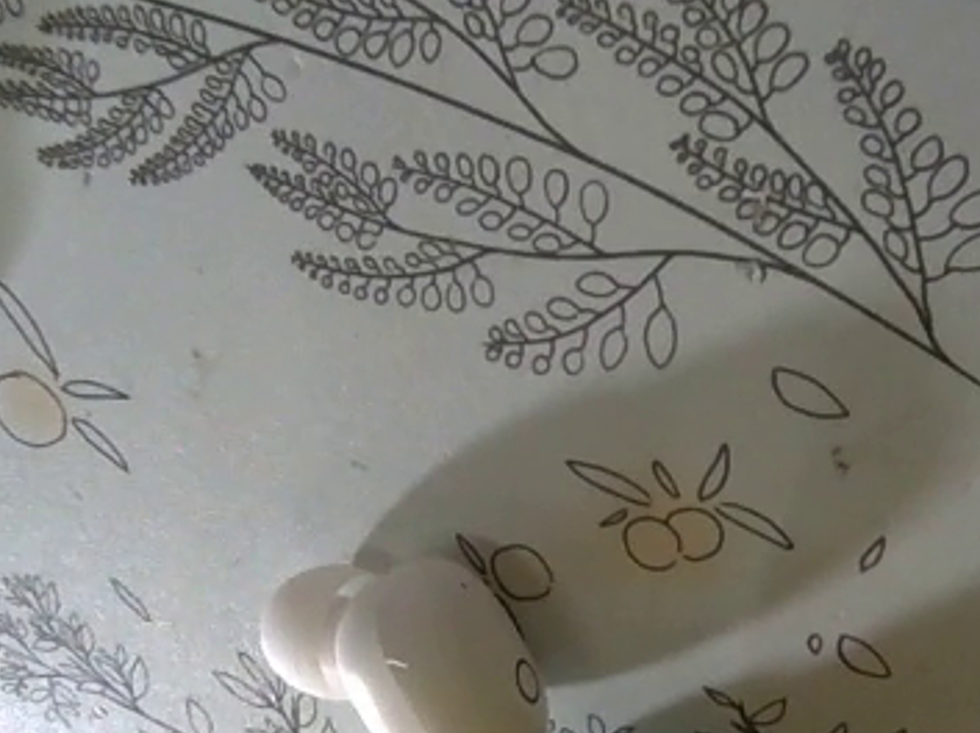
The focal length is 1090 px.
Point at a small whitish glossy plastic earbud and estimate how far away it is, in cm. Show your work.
Location: (417, 642)
Endpoints: (365, 724), (481, 582)
Size in the image = √((481 - 365)² + (724 - 582)²) = 183 px
True size ≈ 1.5 cm
Distance = focal length · true size / size in the image = 1090 · 1.5 / 183 = 8.9 cm
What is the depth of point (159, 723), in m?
0.117
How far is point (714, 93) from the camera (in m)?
0.079
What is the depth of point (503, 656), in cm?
9.3
